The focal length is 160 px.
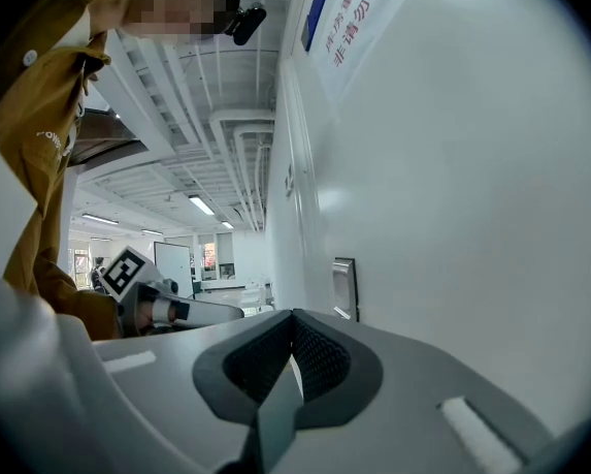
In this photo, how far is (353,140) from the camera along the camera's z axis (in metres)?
0.216

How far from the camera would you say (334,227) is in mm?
317

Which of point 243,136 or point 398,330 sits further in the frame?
point 243,136

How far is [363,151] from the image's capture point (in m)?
0.197

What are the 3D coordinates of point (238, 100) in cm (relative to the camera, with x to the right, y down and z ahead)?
(-48.8, -117.8, 104.9)

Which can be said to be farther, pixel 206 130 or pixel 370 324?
pixel 206 130

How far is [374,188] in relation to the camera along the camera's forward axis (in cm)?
18.8

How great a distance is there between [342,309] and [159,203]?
12.510ft

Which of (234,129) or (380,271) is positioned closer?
(380,271)

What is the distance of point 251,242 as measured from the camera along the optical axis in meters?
4.478

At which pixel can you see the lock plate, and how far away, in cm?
[343, 287], 27.4 cm

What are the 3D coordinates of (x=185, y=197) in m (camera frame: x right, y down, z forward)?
(-2.094, -0.747, 2.554)

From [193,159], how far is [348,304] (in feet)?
6.967

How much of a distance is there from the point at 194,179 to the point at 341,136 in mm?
2443

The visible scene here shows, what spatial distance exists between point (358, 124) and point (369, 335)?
0.852ft

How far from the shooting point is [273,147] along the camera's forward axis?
1258 mm

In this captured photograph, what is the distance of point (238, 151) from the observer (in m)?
1.440

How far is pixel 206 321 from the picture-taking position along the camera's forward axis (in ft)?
0.480
